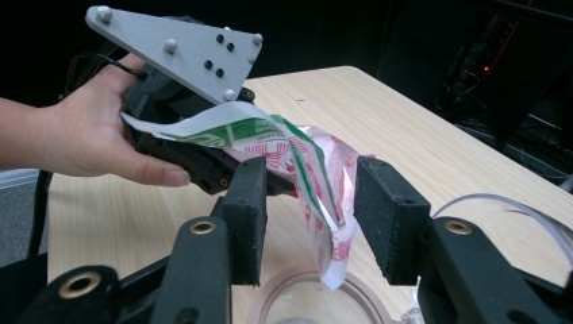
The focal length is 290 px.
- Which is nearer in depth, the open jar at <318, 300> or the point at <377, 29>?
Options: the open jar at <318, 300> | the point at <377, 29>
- the open jar at <318, 300>
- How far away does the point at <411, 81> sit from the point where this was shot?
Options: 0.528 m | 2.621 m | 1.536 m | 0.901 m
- 1.536 m
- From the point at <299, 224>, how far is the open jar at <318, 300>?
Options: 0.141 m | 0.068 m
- 0.141 m
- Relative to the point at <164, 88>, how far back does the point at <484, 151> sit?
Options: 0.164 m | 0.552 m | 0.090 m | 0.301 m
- 0.301 m
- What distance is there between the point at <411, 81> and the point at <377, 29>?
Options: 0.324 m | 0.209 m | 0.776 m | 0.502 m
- 0.324 m
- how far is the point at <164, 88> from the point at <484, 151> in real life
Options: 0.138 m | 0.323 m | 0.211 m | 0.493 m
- 0.493 m
